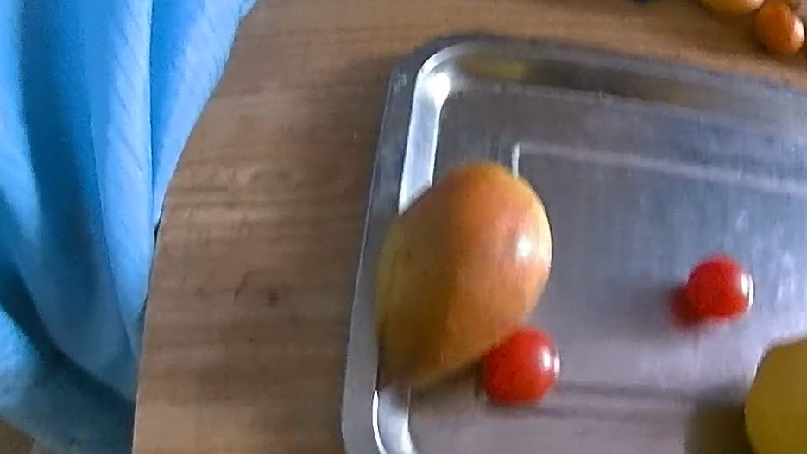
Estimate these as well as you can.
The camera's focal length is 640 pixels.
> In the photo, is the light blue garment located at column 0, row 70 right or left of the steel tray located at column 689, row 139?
Left.
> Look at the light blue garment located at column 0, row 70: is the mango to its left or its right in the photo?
Right.
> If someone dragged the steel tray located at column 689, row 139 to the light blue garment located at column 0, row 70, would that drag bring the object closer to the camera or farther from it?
Closer.
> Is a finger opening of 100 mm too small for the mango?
No.
